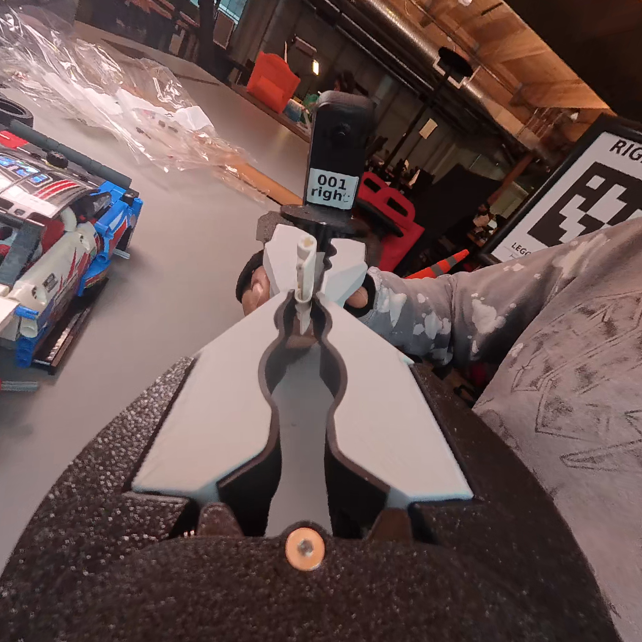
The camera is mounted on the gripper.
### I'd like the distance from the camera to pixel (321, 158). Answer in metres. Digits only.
0.266

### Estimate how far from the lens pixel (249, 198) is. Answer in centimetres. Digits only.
62.4

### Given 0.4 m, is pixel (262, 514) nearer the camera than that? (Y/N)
Y

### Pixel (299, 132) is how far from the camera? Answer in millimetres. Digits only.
2501

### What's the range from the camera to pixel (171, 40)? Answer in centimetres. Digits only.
350.3

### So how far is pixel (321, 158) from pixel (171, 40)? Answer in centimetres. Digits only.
452.0

